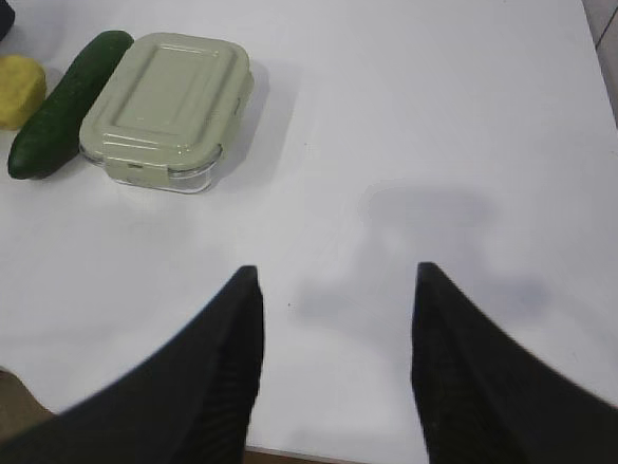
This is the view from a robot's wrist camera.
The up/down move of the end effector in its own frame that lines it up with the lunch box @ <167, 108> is 3.1 centimeters down.
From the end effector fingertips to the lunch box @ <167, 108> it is 30.8 centimeters.
